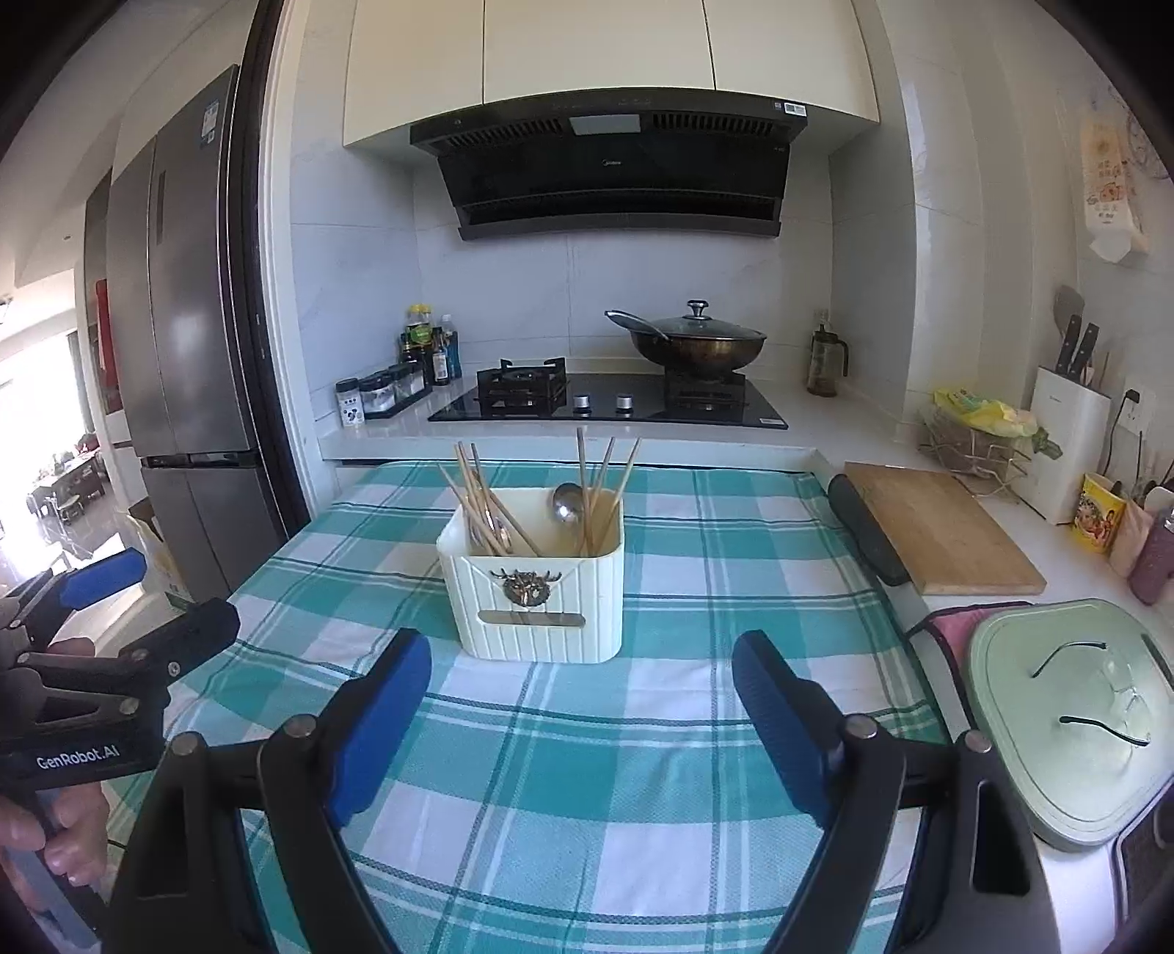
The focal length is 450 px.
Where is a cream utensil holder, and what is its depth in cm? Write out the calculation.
Location: (556, 607)
Endpoints: (442, 571), (622, 577)
Apparent span = sqrt((622 - 442)**2 + (577 - 571)**2) = 180 px
Actual span ~ 15.3 cm
Depth = focal length * actual span / apparent span = 450 * 15.3 / 180 = 38.2 cm
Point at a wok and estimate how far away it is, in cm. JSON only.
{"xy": [698, 346], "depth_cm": 85.0}
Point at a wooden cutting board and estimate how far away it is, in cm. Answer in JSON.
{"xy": [952, 548], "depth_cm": 39.4}
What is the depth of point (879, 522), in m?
0.480
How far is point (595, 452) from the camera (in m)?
0.801
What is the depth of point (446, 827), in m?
0.262
